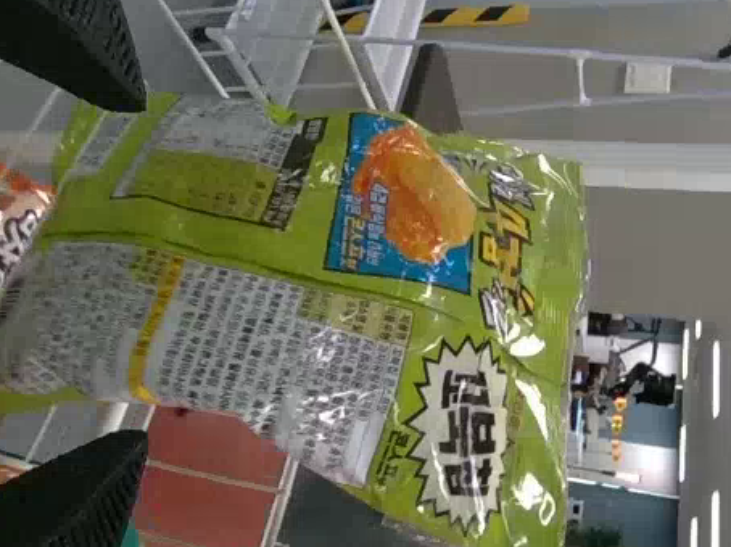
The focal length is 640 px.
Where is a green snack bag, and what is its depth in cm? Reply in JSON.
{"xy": [247, 288], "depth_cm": 19.5}
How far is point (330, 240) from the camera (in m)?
0.20
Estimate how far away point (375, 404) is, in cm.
18.7
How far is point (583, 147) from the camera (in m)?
0.29
